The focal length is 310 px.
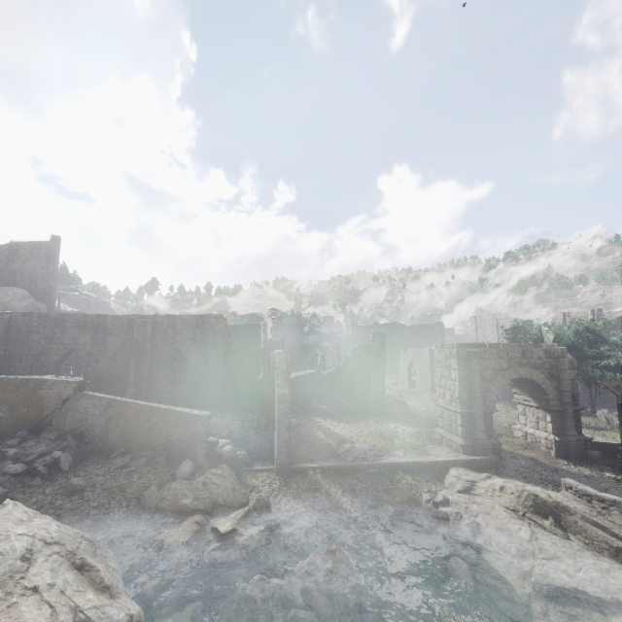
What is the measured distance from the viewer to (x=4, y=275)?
46656 mm

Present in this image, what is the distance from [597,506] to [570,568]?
357 centimetres

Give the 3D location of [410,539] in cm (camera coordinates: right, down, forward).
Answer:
(369, 849, 1153)

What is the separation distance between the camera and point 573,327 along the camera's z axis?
26.9 meters

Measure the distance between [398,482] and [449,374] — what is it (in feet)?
23.3

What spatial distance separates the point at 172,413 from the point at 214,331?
1063cm

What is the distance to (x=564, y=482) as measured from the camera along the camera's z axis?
44.0 ft

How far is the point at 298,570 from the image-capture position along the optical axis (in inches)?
372

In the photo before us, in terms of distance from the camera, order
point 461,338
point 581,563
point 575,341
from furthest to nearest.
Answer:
point 461,338, point 575,341, point 581,563

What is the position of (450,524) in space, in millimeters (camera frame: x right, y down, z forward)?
(5437, 8317, 12125)

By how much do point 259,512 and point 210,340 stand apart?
15438 mm

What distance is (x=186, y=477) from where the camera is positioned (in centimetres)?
1357

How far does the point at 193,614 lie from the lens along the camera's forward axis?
879cm

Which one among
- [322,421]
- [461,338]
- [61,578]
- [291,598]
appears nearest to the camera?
[61,578]

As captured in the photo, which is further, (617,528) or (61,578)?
(617,528)

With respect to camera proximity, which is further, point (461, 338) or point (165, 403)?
point (461, 338)

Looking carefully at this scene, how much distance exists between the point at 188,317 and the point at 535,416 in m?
25.3

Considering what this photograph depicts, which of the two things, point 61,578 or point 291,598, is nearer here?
point 61,578

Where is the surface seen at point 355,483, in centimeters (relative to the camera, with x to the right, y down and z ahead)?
(207, 806, 1454)

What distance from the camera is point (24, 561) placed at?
6699 mm

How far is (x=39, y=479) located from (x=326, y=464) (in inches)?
470

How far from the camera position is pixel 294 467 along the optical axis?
15.0m

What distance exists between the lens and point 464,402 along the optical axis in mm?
17562
